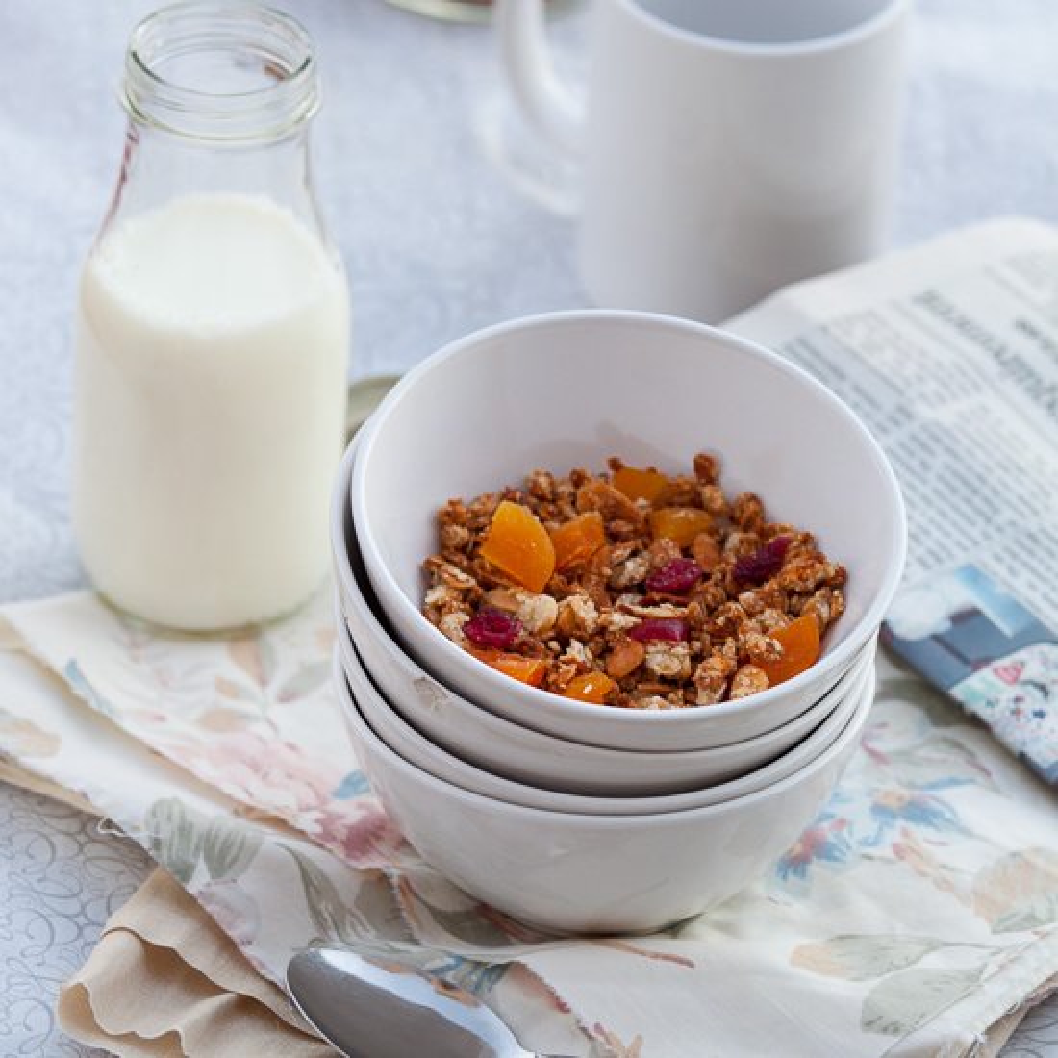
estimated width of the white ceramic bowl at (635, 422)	0.13 m
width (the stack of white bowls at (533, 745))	0.14 m
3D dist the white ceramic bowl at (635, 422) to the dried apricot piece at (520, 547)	0.06 m
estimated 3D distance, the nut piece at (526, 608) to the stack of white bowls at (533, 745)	0.06 m
